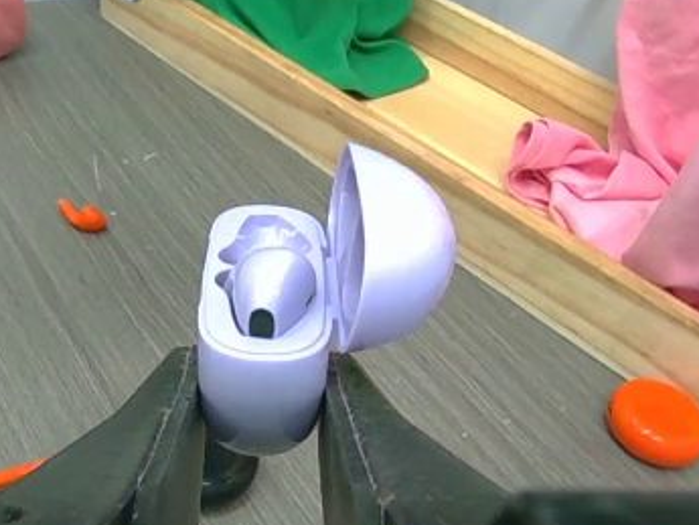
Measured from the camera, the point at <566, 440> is 40.6 centimeters away.
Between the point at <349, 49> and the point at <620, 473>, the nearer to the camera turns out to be the point at <620, 473>.
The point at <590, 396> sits 43.5 centimeters from the camera.
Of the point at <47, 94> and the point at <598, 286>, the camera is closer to the point at <598, 286>.
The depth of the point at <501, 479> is 37.5 centimeters.
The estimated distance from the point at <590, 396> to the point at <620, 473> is 4.8 centimeters.
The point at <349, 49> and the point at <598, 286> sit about 33.5 centimeters from each other.
